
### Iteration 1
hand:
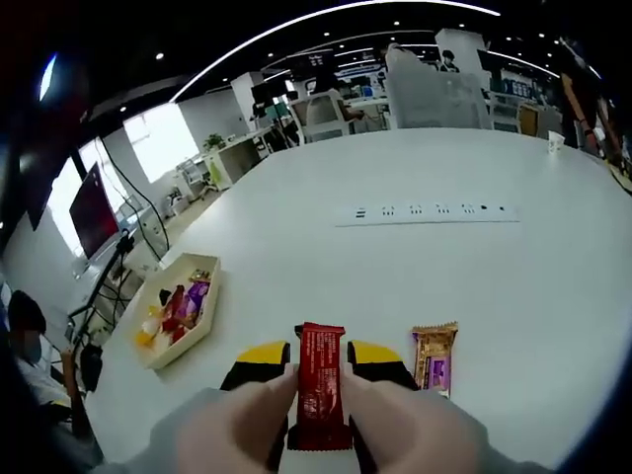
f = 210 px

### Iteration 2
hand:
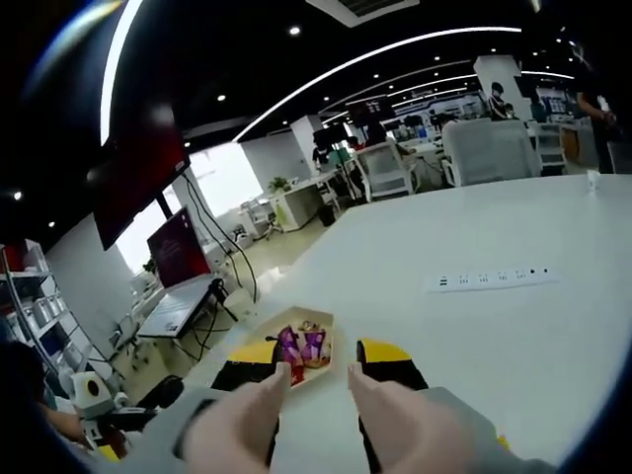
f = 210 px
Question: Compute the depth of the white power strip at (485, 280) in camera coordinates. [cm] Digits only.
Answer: 29.5

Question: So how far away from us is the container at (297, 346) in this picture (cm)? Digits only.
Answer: 33.0

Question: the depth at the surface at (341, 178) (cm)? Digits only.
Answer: 410.9

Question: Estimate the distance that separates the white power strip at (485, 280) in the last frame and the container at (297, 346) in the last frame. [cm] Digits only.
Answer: 36.5

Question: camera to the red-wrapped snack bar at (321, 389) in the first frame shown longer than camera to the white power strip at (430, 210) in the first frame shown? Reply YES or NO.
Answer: NO

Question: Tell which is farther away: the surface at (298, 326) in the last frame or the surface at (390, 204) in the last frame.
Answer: surface at (390, 204) in the last frame

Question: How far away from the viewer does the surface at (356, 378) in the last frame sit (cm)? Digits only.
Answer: 7.7

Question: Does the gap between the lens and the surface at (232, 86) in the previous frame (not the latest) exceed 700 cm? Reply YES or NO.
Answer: NO

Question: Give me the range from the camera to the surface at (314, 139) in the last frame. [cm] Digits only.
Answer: 359.6

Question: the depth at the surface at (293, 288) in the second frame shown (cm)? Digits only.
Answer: 58.0

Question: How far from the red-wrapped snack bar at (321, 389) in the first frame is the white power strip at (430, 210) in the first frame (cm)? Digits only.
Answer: 26.8

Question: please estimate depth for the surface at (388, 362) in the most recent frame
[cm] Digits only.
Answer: 8.0

